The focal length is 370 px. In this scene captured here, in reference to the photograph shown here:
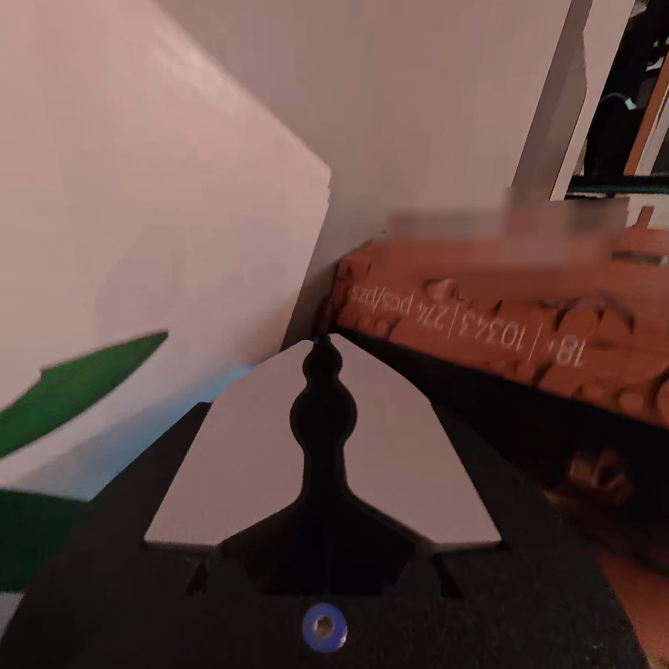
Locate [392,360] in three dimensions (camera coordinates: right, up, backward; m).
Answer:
(0.020, -0.010, -0.130)

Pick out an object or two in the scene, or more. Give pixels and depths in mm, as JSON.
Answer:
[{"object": "lego box", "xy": [555, 350], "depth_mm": 102}]

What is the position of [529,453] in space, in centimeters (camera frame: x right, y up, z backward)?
(5.5, -3.4, -10.2)

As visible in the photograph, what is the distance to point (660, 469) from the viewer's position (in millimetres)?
86

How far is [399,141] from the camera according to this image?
0.514 ft

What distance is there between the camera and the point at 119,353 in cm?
8.7

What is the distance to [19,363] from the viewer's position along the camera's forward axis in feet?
0.237

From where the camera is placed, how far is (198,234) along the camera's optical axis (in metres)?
0.097

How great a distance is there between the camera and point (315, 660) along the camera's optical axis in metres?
0.042

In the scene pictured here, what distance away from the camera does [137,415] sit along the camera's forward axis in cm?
9.4

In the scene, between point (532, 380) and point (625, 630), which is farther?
point (532, 380)

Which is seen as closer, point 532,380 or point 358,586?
point 532,380

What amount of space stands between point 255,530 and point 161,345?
0.055 meters

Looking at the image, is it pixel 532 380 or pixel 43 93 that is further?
pixel 532 380

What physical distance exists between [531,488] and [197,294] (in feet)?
0.298

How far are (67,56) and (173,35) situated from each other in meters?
0.023

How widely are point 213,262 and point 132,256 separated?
2.2 centimetres

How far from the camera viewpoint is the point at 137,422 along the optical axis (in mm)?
94
